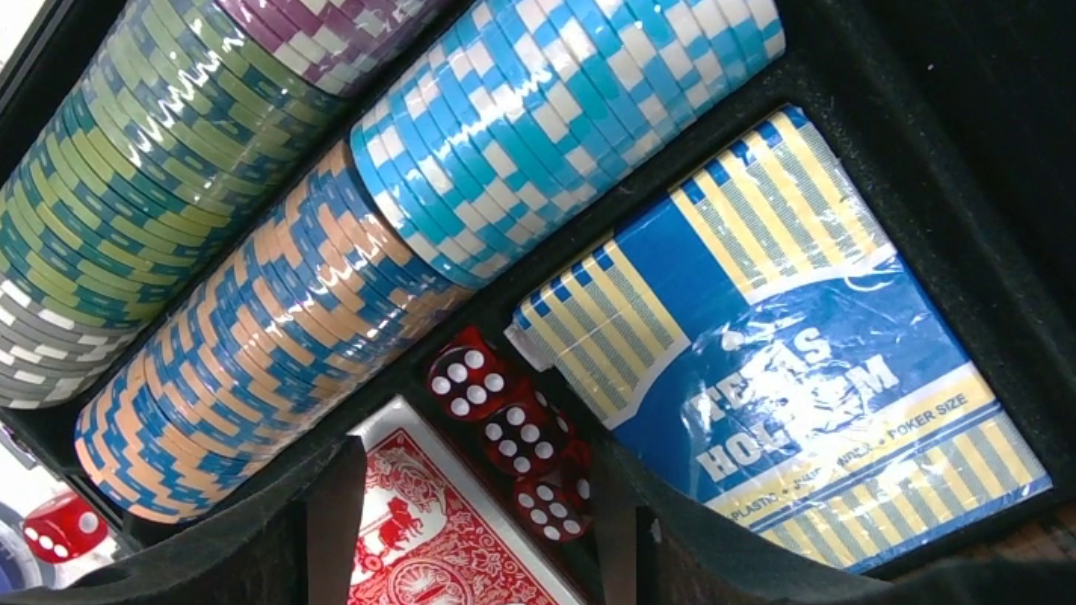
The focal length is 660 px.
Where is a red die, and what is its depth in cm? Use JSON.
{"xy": [64, 528], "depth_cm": 20.4}
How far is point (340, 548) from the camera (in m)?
0.121
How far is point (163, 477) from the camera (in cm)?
14.6
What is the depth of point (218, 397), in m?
0.133
